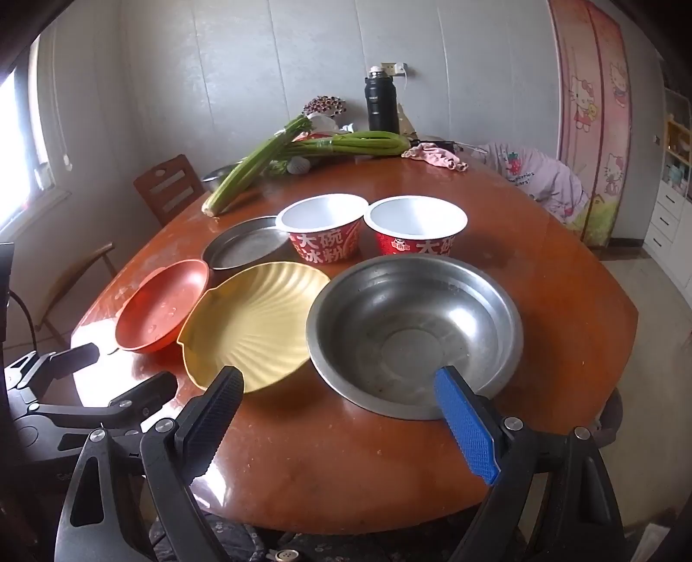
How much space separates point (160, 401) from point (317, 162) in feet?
2.311

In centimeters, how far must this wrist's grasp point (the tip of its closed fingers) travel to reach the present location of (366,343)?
7.9

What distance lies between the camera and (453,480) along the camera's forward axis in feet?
0.392

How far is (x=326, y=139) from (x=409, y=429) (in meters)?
0.696

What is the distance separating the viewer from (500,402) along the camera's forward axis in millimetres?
151

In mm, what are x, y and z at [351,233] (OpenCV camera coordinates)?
(11, -67, 283)

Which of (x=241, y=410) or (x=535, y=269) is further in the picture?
(x=535, y=269)

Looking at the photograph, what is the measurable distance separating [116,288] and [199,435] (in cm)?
47.8

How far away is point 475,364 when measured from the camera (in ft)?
0.563

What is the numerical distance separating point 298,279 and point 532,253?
0.288 m

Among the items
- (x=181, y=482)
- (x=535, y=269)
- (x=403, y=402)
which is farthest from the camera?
(x=535, y=269)

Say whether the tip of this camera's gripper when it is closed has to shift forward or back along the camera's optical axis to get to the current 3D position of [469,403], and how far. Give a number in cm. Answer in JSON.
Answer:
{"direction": "back", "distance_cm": 4.8}

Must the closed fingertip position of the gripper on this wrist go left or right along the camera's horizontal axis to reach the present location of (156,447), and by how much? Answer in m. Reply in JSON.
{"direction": "left", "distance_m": 0.055}

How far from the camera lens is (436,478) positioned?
123mm

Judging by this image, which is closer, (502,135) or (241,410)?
(241,410)

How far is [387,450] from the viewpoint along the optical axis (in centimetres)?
14.4

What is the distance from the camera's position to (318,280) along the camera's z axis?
0.247 m

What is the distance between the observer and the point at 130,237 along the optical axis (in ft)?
3.358

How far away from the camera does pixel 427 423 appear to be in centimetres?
15.2

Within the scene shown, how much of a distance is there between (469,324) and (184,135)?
1.564 meters

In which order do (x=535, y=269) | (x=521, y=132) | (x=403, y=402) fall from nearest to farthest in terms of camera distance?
(x=403, y=402)
(x=535, y=269)
(x=521, y=132)

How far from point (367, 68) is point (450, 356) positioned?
51.24 inches

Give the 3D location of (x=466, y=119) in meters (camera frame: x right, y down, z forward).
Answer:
(0.631, -0.895, 1.020)

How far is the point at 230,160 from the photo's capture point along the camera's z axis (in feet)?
3.905

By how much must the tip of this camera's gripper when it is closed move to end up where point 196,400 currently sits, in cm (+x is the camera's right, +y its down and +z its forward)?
(-5.3, 0.1, -4.8)

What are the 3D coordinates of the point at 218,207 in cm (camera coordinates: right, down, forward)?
(-26.0, -18.8, 50.0)

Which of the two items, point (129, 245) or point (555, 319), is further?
point (129, 245)
